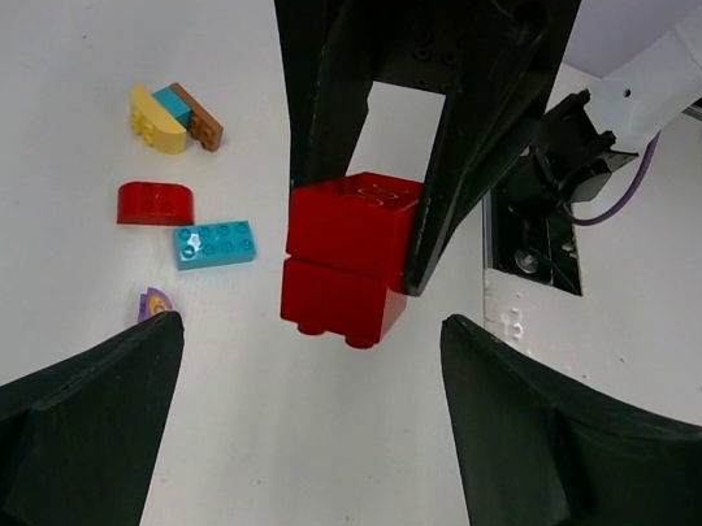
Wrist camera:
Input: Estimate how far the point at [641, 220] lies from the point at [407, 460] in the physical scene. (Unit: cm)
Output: About 47.7 cm, straight-line.
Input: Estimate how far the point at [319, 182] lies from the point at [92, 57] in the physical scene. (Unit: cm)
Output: About 42.7 cm, straight-line.
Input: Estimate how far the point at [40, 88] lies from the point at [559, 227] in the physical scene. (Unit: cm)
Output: About 56.1 cm, straight-line.
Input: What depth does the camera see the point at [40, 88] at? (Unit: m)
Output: It's roughly 0.435 m from the lens.
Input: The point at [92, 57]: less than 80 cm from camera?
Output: yes
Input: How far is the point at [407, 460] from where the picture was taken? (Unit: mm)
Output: Roughly 419 mm from the viewpoint.
